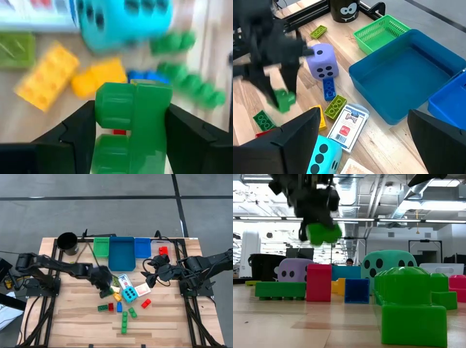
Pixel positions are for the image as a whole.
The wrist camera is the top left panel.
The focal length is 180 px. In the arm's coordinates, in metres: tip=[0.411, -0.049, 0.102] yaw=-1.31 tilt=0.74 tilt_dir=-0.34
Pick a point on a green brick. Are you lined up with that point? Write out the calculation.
Green brick: at (129, 125)
Where the gripper would land if lowered straight down: (129, 108)
Offset right in the image: about -0.009 m
Offset up in the image: about -0.010 m
Image right, in the arm's axes = (cos(yaw), sin(yaw)) = (cos(-1.31), sin(-1.31)) = (0.258, -0.966)
Image up, in the arm's axes = (-sin(yaw), cos(yaw)) = (0.966, 0.258)
Move = offset right * image right + offset up * image up = -0.009 * (0.258, -0.966) + (-0.010) * (0.966, 0.258) = (-0.012, 0.006) m
Goal = tip + move = (0.411, -0.049) + (-0.012, 0.006) = (0.399, -0.043) m
Distance to move = sqrt((-0.012)^2 + 0.006^2) = 0.013 m
Lined up (within 0.02 m)? 0.013 < 0.02, so yes
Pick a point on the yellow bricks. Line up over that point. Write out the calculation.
Yellow bricks: at (47, 77)
Where the gripper would land if lowered straight down: (129, 108)
Offset right in the image: about -0.041 m
Offset up in the image: about 0.035 m
Image right, in the arm's axes = (cos(yaw), sin(yaw)) = (cos(-1.31), sin(-1.31)) = (0.258, -0.966)
Image up, in the arm's axes = (-sin(yaw), cos(yaw)) = (0.966, 0.258)
Move = offset right * image right + offset up * image up = -0.041 * (0.258, -0.966) + 0.035 * (0.966, 0.258) = (0.023, 0.049) m
Goal = tip + move = (0.411, -0.049) + (0.023, 0.049) = (0.434, 0.000) m
Distance to move = sqrt(0.023^2 + 0.049^2) = 0.054 m
Already lined up (within 0.02 m)? 0.054 >= 0.02, so no
